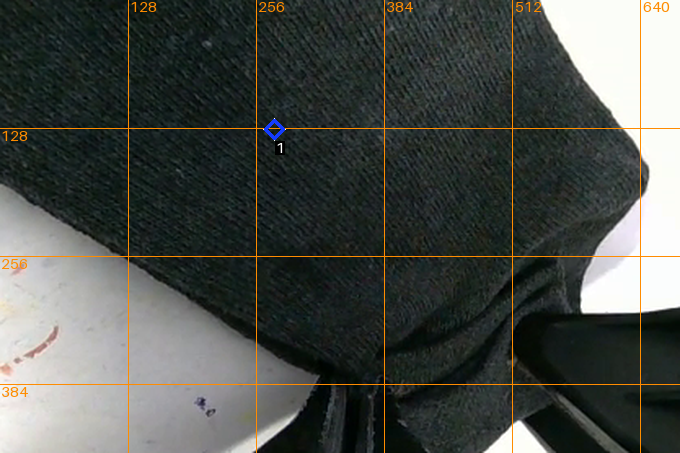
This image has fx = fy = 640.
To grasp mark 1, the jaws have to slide left.
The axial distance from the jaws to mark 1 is 1.1 centimeters.
